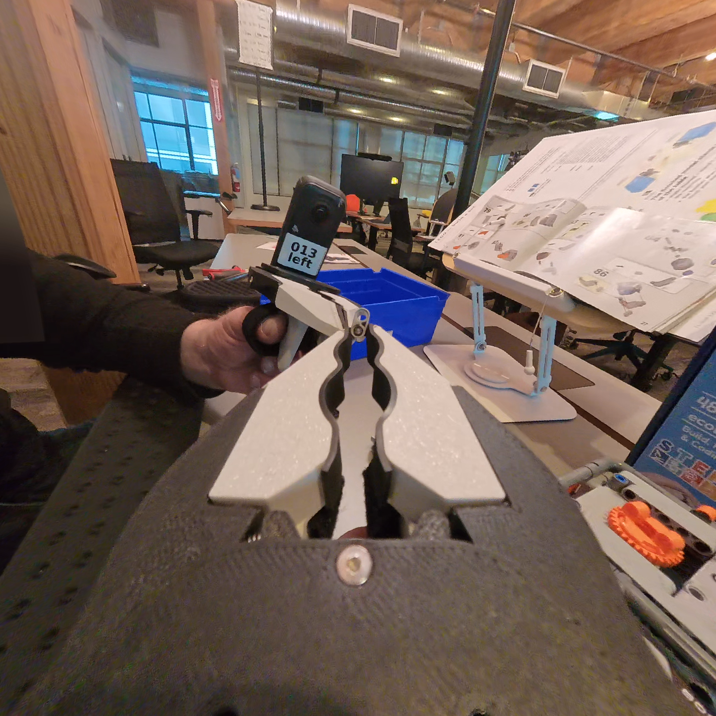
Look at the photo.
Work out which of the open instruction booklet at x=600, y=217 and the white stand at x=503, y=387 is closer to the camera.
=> the open instruction booklet
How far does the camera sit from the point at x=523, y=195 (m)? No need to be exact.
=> 0.49 m
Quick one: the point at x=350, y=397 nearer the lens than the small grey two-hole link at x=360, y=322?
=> no
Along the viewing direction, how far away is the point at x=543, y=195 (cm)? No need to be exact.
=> 46 cm
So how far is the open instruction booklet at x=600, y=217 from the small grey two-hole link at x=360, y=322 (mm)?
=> 390 mm
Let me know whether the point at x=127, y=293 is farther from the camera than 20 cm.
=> yes
